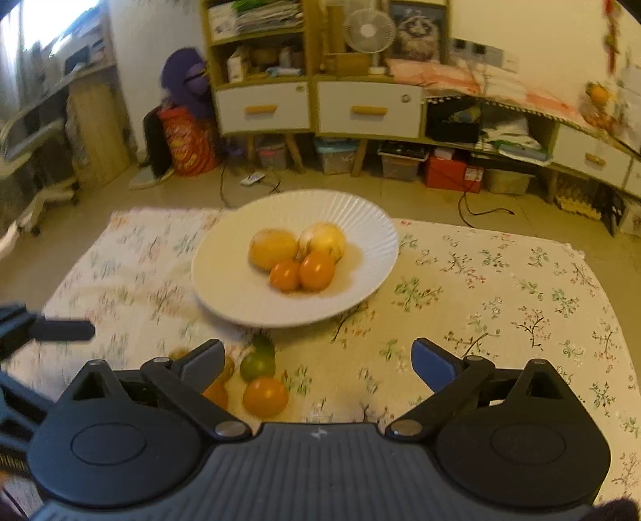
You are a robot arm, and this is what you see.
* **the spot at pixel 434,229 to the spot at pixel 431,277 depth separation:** 6 cm
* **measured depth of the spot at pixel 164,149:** 119 cm
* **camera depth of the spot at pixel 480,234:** 35 cm
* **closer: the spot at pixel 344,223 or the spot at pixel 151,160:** the spot at pixel 344,223
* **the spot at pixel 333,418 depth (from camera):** 21 cm
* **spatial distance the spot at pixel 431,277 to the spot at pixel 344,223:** 11 cm
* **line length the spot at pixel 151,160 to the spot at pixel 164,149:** 9 cm
